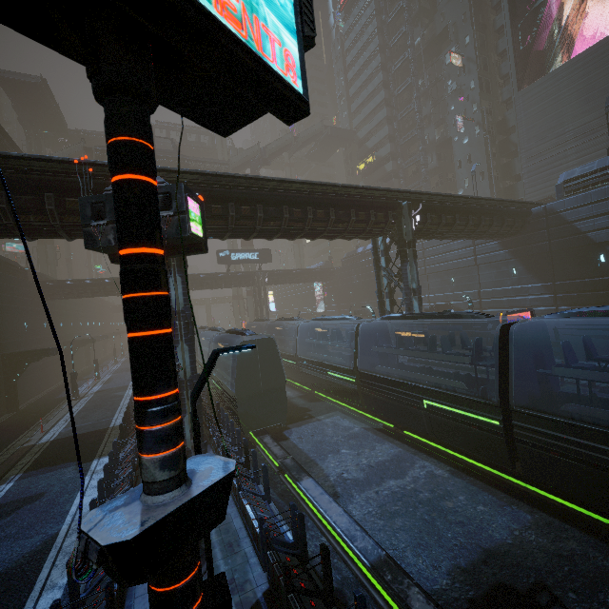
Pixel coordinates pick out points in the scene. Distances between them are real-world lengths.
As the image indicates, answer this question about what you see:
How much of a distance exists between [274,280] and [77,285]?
24720mm

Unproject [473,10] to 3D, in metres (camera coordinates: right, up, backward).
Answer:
(21.82, 37.93, -39.34)

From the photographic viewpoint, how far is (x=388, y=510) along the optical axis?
34.1 feet

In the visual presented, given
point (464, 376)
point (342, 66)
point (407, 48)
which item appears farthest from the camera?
point (342, 66)

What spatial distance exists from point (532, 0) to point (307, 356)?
6056cm

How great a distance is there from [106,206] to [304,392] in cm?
2150

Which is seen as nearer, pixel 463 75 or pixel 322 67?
pixel 463 75

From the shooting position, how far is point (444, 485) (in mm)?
11391

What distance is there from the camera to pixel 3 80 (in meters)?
41.5

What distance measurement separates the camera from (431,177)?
161ft

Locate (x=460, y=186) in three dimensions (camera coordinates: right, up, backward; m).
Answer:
(22.00, 16.75, -43.06)

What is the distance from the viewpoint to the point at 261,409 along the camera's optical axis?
1591cm

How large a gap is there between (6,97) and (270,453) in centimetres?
9551

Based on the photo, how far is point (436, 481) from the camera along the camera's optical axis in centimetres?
1167

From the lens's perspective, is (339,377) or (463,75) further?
(463,75)

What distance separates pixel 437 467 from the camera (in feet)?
41.4

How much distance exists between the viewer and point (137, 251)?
1.87 m

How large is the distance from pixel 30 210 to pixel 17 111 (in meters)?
57.0

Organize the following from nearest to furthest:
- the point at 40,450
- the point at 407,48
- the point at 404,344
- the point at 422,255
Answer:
the point at 404,344 → the point at 40,450 → the point at 422,255 → the point at 407,48

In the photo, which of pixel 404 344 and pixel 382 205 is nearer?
pixel 404 344

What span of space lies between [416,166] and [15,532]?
57.1m

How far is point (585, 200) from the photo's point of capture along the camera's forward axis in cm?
2114

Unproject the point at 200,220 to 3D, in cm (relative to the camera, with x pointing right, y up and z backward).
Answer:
(-268, 217, -784)
